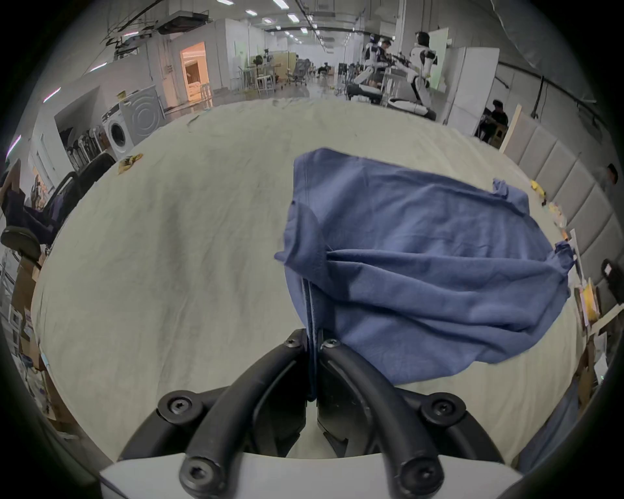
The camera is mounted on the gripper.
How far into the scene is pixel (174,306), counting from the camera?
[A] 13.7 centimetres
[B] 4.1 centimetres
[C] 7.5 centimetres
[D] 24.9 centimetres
[A]
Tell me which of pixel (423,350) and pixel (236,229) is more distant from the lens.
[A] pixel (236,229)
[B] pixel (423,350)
[A]
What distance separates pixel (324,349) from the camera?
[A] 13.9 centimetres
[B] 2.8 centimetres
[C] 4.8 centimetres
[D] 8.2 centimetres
[D]
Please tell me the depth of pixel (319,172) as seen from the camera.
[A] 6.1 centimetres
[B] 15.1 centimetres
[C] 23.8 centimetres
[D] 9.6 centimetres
[C]
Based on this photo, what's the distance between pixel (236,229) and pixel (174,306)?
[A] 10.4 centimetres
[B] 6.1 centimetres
[A]
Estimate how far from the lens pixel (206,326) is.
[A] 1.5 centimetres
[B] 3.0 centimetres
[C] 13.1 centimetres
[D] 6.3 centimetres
[C]
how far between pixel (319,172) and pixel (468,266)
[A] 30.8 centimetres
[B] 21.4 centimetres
[B]
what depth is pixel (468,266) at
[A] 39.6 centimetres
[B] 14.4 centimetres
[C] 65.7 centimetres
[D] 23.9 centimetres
[B]
